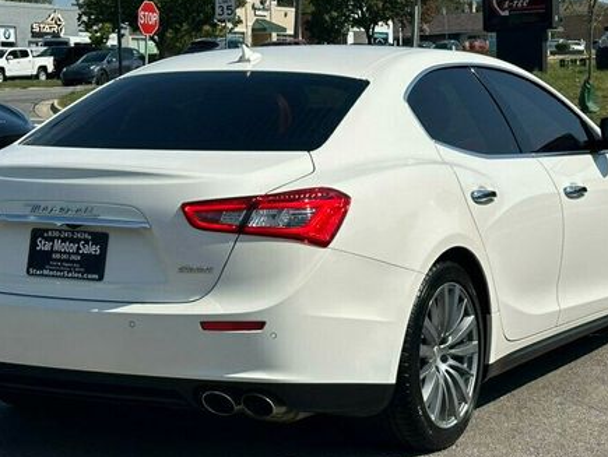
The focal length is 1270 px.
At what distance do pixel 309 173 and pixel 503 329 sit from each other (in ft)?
4.45

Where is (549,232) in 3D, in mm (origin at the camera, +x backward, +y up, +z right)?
(-5647, -19, 1099)

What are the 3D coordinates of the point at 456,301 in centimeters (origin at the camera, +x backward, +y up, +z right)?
(-499, -29, 60)

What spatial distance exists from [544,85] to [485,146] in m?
1.00

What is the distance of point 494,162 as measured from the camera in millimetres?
5417

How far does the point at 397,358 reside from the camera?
4569 mm

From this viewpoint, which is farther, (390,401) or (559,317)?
(559,317)

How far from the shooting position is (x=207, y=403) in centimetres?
439

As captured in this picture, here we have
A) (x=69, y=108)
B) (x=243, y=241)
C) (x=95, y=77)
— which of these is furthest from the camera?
(x=95, y=77)

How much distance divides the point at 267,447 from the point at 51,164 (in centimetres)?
141

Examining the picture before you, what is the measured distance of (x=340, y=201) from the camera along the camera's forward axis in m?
4.43

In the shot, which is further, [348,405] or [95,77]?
[95,77]

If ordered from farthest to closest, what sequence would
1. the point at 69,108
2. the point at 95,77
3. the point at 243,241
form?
the point at 95,77 → the point at 69,108 → the point at 243,241

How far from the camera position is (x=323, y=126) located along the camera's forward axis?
4.82 meters

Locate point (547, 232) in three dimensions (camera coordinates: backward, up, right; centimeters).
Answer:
(-562, -2, 108)

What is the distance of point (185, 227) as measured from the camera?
4319 millimetres

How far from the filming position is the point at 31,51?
62.5m

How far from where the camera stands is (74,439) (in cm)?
520

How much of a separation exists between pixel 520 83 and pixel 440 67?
2.37 feet

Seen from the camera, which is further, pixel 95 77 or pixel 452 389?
pixel 95 77

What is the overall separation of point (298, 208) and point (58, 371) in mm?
1038

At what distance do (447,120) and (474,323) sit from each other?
0.88 m

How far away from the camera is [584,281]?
604 centimetres
